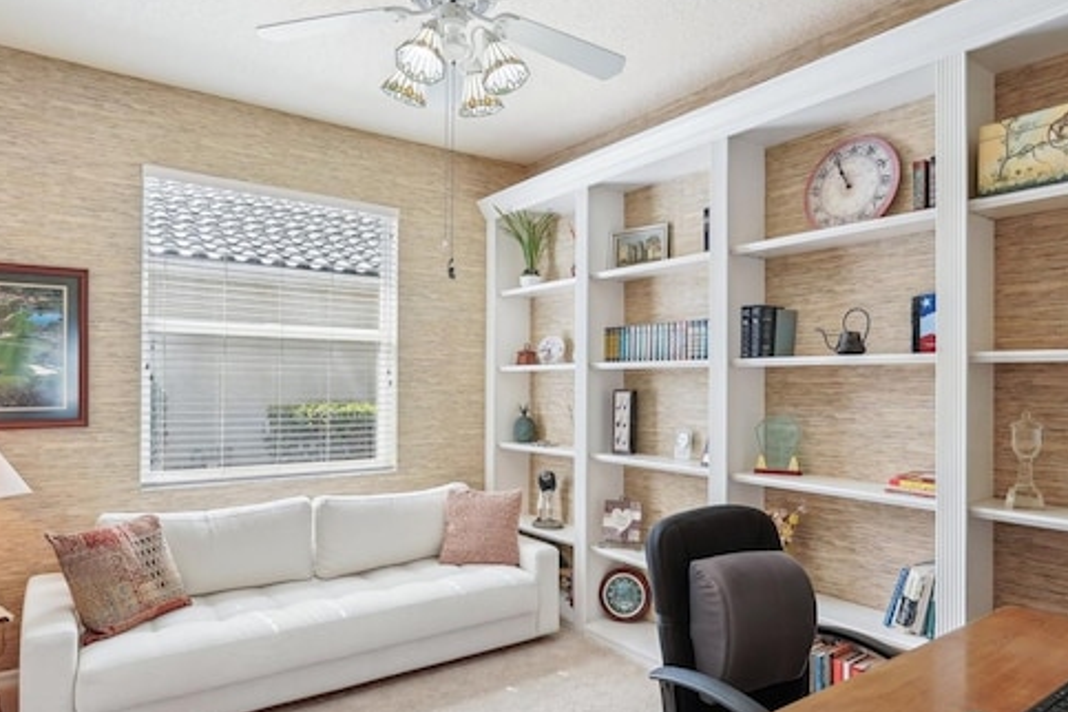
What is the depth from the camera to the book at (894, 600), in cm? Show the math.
Edges: (901, 568), (889, 628)
True size across the view ~ 23.1 cm
Size in the image = sqrt((901 - 889)**2 + (628 - 568)**2) = 61 px
Focal length ~ 700 px
Distance from the camera = focal length * true size / size in the image = 700 * 23.1 / 61 = 265.1 cm
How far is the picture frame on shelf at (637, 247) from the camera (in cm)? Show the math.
Edges: (612, 250), (670, 240)
True size across the view ~ 33.4 cm
Size in the image = sqrt((670 - 612)**2 + (250 - 240)**2) = 59 px
Distance from the camera = focal length * true size / size in the image = 700 * 33.4 / 59 = 396.3 cm
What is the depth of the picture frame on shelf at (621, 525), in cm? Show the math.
Edges: (622, 498), (622, 547)
True size across the view ~ 27.4 cm
Size in the image = 547 - 498 = 49 px
Distance from the camera = focal length * true size / size in the image = 700 * 27.4 / 49 = 391.4 cm
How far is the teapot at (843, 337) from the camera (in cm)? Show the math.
Edges: (816, 331), (870, 331)
True size across the view ~ 22.1 cm
Size in the image = 870 - 816 = 54 px
Distance from the camera = focal length * true size / size in the image = 700 * 22.1 / 54 = 286.5 cm
